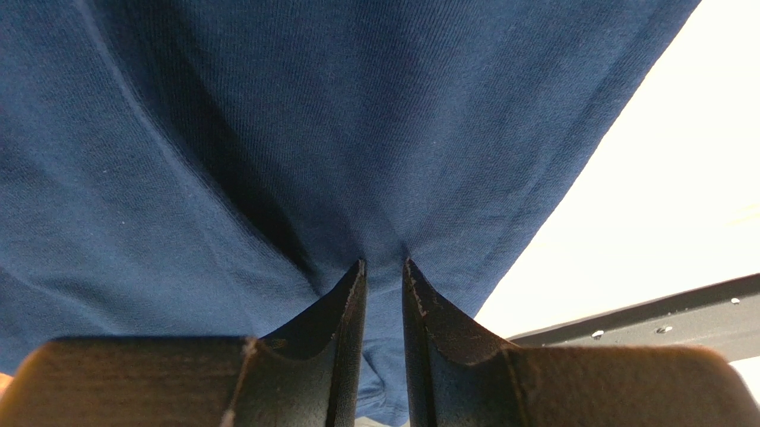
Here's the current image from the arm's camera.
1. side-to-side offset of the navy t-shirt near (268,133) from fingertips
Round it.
left by 0.03 metres
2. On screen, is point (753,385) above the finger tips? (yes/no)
no
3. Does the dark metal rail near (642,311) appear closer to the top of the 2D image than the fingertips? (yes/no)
no
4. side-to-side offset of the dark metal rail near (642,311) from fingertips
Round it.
right by 0.14 metres
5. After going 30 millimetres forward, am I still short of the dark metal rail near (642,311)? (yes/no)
no
